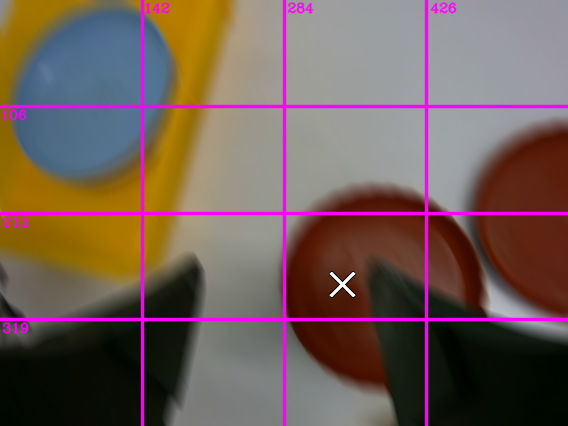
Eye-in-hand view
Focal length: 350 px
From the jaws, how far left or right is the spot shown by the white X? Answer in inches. 2.0 inches to the right.
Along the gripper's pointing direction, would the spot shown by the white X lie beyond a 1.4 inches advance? Yes.
